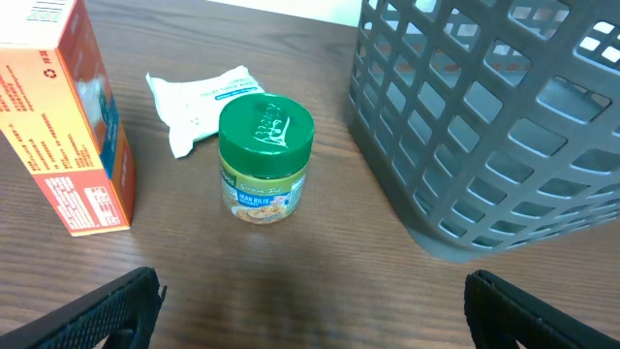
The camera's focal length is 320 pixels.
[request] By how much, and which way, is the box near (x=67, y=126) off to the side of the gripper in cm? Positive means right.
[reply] -12.6
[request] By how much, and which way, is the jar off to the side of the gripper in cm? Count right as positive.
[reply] -2.9
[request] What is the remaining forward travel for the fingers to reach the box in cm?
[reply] 8.5
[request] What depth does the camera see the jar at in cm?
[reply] 19.6
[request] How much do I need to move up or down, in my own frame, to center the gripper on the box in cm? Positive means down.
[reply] -2.4
